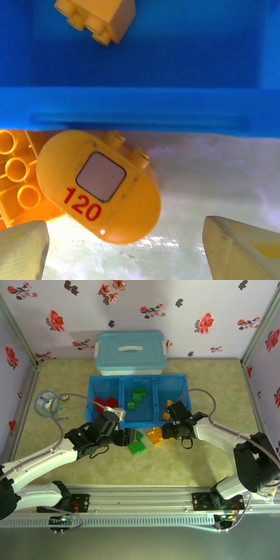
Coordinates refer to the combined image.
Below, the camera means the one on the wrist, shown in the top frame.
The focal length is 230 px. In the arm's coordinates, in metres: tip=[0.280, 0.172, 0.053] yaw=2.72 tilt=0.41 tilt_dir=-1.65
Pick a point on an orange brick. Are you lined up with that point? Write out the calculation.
Orange brick: pixel (96, 14)
Spot straight below the gripper: (129, 218)
Error right in the picture: about -0.012 m
Error up in the picture: about 0.090 m
Picture right, in the arm's axes = (cos(yaw), sin(yaw)) = (cos(2.72), sin(2.72)) = (-0.912, 0.409)
Picture up, in the arm's axes = (-sin(yaw), cos(yaw)) = (-0.409, -0.912)
Move = error right * picture right + error up * picture up = -0.012 * (-0.912, 0.409) + 0.090 * (-0.409, -0.912) = (-0.026, -0.087) m
Goal = tip + move = (0.280, 0.172) + (-0.026, -0.087) = (0.254, 0.085) m
Distance to move = sqrt((-0.026)^2 + (-0.087)^2) = 0.091 m
Lined up (within 0.02 m)? 0.091 >= 0.02, so no
